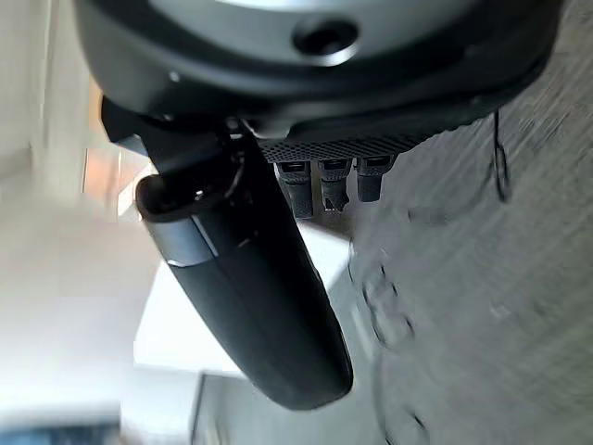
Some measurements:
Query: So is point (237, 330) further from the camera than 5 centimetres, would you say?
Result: yes
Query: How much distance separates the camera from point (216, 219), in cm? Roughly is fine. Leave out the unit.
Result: 6
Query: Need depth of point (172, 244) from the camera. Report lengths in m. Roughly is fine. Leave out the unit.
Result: 0.06
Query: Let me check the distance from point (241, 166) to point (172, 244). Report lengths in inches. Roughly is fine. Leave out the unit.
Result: 1
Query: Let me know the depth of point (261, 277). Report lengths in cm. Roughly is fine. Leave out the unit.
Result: 7
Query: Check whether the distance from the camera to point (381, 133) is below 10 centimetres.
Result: yes
